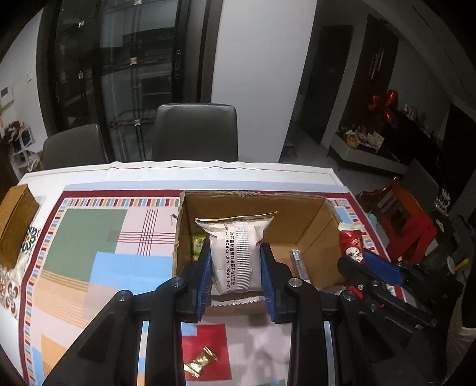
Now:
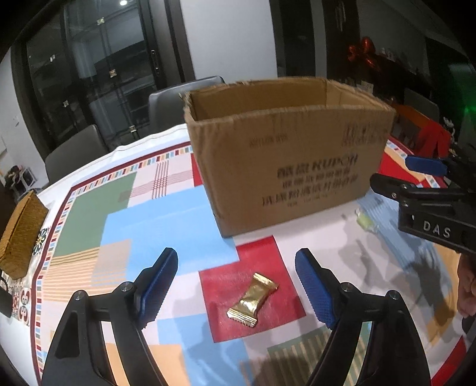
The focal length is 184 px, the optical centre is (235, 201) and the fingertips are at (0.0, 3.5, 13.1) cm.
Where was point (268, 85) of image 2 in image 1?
[263, 199]
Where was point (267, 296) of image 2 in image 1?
[210, 363]
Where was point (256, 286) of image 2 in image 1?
[204, 356]
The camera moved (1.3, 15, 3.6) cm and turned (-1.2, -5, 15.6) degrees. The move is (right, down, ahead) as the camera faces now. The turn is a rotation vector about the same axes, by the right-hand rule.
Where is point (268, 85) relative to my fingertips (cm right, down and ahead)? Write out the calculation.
Match in image 1: (263, 199)
Lens distortion: too large to triangulate
Depth ≈ 22.9 cm
Right of the camera ≈ 4.8 cm
Down from the camera ≈ -17.3 cm
From the fingertips = (right, down, depth) − fingertips = (4.8, -17.3, 22.9) − (0.0, 3.5, 13.1) = (4.8, -20.8, 9.8) cm
Would closing now pinch that exact spot? no
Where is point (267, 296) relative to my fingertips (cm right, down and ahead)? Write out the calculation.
Match in image 1: (210, 363)
Lens distortion: too large to triangulate
Depth ≈ 16.9 cm
Right of the camera ≈ 3.3 cm
Down from the camera ≈ 9.7 cm
From the fingertips = (right, down, depth) − fingertips = (3.3, 9.7, 16.9) − (0.0, 3.5, 13.1) = (3.3, 6.2, 3.8) cm
Would closing now pinch that exact spot? no
